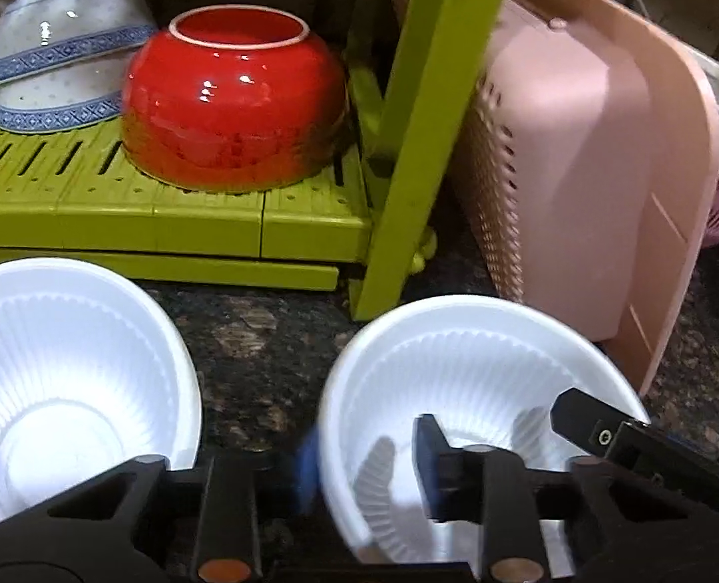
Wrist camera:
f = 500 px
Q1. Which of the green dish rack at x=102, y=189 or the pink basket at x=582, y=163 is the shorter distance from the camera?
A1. The pink basket

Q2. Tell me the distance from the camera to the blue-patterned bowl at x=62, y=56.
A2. 21.9 centimetres

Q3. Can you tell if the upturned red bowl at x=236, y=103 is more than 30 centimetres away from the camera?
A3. No

